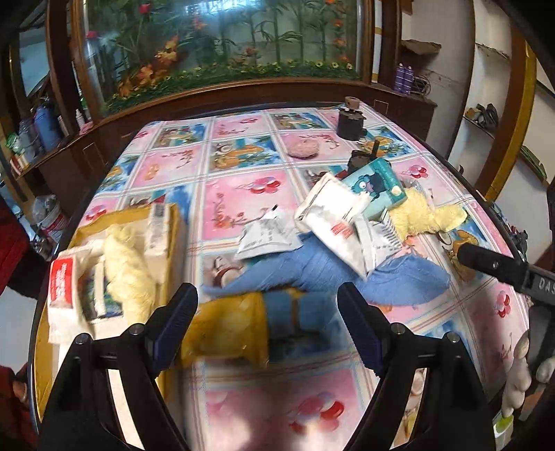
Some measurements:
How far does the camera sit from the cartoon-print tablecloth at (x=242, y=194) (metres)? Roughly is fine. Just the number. 0.30
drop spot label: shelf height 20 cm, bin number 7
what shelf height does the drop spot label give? the label gives a shelf height of 20 cm.
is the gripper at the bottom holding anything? nothing that i can see
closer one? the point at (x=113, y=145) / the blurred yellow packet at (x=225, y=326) blurred yellow packet at (x=225, y=326)
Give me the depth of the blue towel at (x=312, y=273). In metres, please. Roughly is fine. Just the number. 0.17
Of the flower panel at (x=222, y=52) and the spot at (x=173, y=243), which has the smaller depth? spot at (x=173, y=243)
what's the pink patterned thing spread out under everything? it's a tablecloth covering the table.
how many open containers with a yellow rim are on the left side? there's just one.
